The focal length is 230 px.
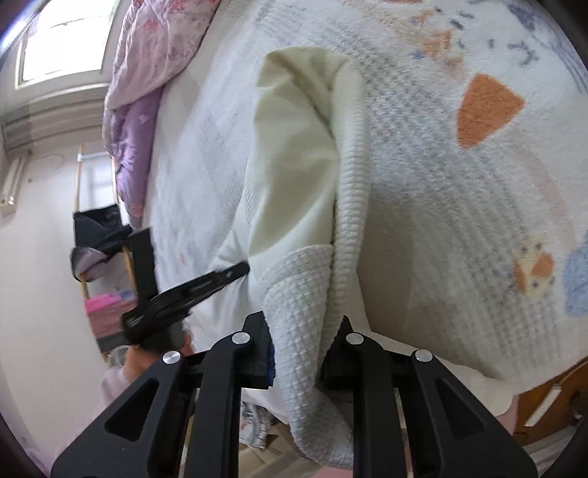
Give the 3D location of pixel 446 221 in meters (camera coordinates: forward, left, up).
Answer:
(0.124, -0.100, 0.011)

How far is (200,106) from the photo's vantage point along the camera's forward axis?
1.074 feet

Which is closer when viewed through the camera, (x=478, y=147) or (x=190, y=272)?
(x=478, y=147)

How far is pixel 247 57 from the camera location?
0.218 meters

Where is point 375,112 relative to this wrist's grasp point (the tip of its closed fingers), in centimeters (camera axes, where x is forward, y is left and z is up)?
(1.1, -5.9, 12.8)

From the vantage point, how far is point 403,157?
13.5 centimetres

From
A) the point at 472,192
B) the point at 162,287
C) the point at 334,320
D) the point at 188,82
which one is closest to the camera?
the point at 334,320

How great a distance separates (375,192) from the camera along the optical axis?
155 mm

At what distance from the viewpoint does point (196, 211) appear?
392 millimetres

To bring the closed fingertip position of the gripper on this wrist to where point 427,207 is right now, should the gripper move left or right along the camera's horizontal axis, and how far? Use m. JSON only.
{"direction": "right", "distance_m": 0.088}

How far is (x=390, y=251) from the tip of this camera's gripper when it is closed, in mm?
81

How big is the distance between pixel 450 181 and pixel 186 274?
1.820 ft

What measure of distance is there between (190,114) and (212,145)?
0.134 meters

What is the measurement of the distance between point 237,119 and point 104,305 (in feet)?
5.946

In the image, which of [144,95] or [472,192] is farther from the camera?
[144,95]

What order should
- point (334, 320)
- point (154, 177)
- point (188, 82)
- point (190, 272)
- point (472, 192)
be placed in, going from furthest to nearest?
point (154, 177), point (190, 272), point (188, 82), point (472, 192), point (334, 320)

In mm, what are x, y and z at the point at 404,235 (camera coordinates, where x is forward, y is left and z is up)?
(147, -79, 2)

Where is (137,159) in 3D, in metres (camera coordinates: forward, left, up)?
(0.699, 0.610, 0.308)

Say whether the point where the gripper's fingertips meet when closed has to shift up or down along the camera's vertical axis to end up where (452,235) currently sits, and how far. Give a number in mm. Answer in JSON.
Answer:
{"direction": "up", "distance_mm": 38}

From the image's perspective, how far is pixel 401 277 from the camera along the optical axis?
15.5 centimetres

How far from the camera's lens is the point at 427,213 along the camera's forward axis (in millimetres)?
132

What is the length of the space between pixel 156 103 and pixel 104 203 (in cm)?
216.9

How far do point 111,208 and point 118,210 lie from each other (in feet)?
0.249

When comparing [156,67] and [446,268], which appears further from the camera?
[156,67]

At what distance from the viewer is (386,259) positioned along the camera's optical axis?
6.32 inches

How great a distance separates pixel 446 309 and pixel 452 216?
2.59 inches

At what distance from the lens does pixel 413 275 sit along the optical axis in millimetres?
147
